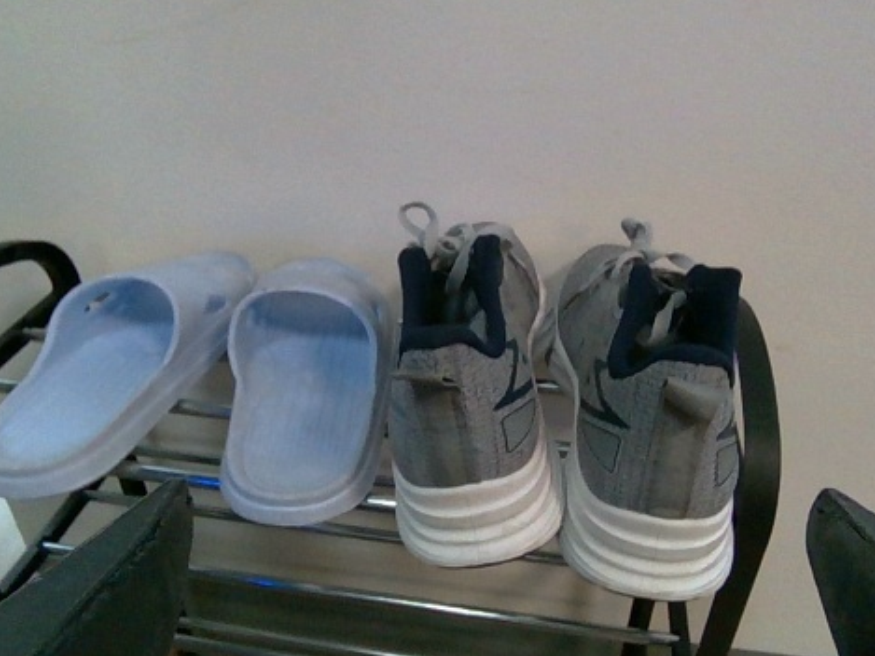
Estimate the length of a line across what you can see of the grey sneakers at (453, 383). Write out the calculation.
Physical size ≈ 6.3 cm
Edges: (390, 389), (533, 377)
Size in the image = √((533 - 390)² + (389 - 377)²) = 144 px
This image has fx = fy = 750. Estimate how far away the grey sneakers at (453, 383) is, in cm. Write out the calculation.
Depth = focal length × physical size / size in the image = 750 × 6.3 / 144 = 32.8 cm
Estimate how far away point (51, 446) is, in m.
0.38
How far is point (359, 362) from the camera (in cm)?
45.2
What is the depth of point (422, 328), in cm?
31.1
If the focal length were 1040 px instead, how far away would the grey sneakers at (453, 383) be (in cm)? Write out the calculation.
Depth = focal length × physical size / size in the image = 1040 × 6.3 / 144 = 45.5 cm
